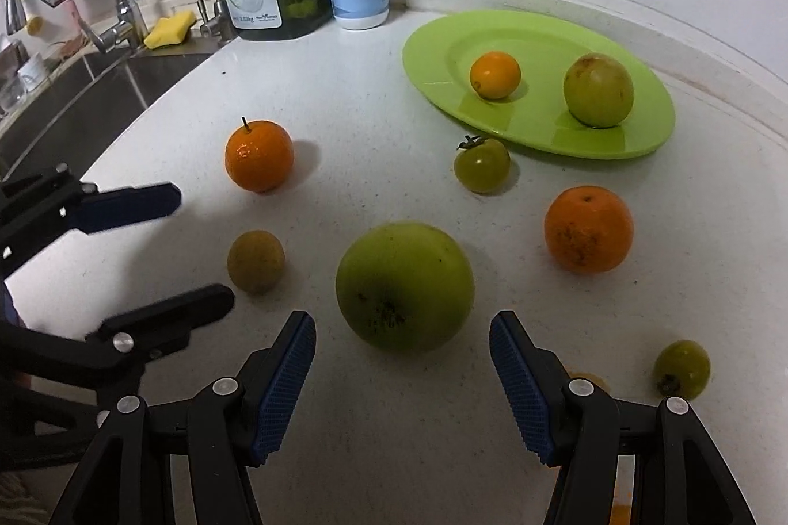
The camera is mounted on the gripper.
(1) If the green plate at pixel (x=432, y=68) had to go to where the orange at pixel (x=589, y=229) is, what would the move be in the camera's left/right, up/down and forward/back directions?
Solution: 5.5 centimeters right, then 11.5 centimeters down, then 11.0 centimeters back
(2) Look at the big green apple: is the yellowish-green fruit at pixel (x=597, y=89) to its left or its right in the photo?
Solution: right
(3) So if the green plate at pixel (x=432, y=68) were to go to where the small green fruit at pixel (x=682, y=368) is, what's that move in the camera's left/right, up/down and forward/back?
Solution: 9.1 centimeters right, then 17.1 centimeters down, then 14.1 centimeters back
